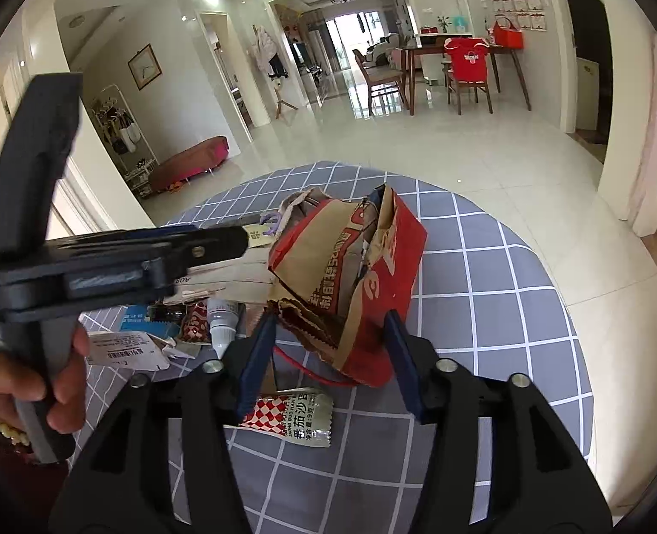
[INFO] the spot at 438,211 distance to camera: 202 mm.
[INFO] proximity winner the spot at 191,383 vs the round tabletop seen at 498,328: The spot at 191,383.
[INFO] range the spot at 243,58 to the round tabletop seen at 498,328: 4099 mm.
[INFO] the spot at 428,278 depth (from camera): 164 mm.
